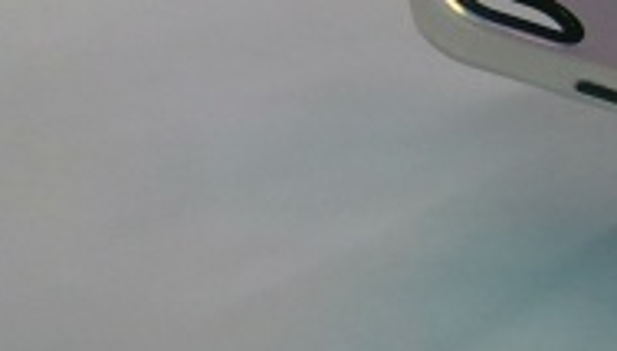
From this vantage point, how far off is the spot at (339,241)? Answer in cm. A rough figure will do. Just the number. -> 24
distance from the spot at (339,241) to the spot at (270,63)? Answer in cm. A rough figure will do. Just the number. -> 12
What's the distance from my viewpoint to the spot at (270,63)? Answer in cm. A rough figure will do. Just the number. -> 33
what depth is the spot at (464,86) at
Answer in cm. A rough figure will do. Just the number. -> 33
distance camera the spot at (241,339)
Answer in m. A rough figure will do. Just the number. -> 0.20
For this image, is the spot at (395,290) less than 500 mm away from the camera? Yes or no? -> Yes
